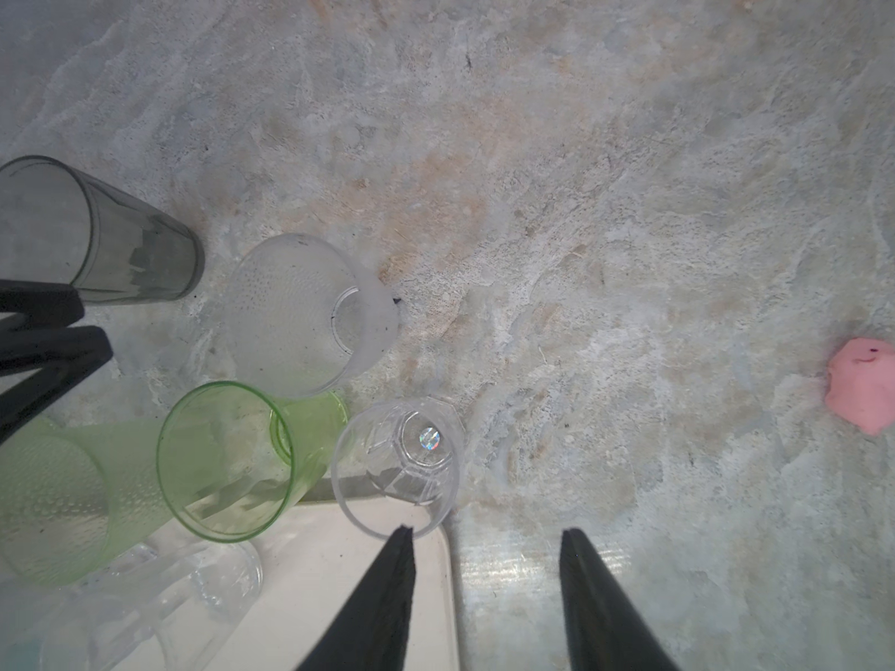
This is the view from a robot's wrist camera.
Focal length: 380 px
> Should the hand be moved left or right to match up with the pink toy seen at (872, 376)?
right
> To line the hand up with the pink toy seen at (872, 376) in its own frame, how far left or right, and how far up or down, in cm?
right: 20.9 / down: 2.2
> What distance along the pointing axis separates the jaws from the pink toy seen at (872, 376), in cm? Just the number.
10.8
